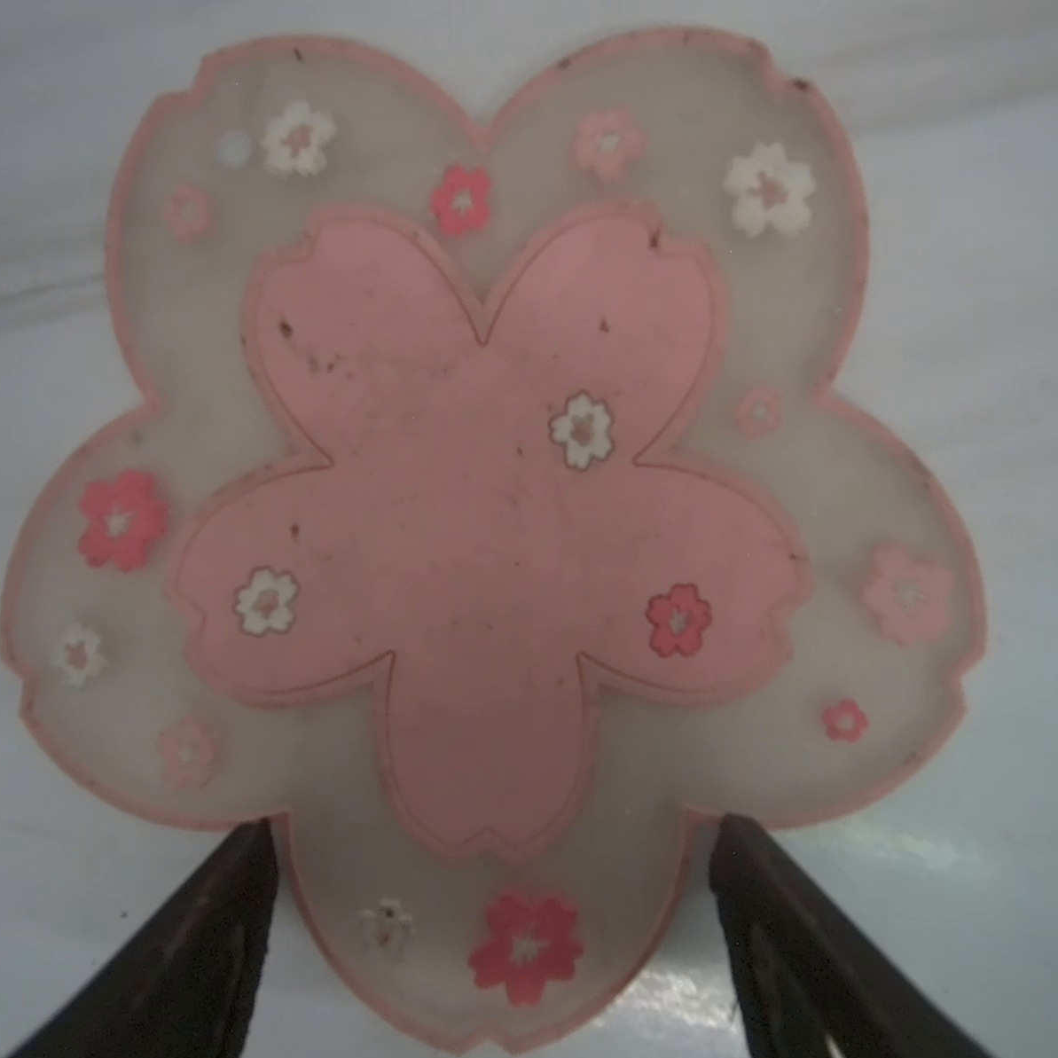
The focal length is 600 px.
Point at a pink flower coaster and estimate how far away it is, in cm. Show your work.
Pixel: (489, 582)
Endpoints: (8, 661), (847, 405)
Span in the image = sqrt((847 - 8)^2 + (661 - 405)^2) = 877 px
Physical span: about 14.4 cm
Depth = focal length * physical span / span in the image = 600 * 14.4 / 877 = 9.9 cm
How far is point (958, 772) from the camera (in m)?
0.098
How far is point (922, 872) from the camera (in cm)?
9.8
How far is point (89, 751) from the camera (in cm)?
10.0
